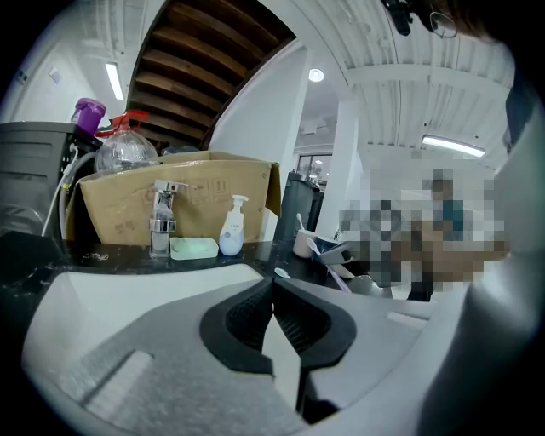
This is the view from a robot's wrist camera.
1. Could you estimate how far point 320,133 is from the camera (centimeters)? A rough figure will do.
333 cm or so.
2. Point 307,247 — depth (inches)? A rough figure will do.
It's about 17 in away.
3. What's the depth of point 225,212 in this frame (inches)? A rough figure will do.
Maybe 15 in.
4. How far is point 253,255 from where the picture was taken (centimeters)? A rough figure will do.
Depth: 39 cm.
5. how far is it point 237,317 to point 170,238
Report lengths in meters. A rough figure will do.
The distance is about 0.34 m.
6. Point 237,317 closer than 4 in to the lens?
Yes
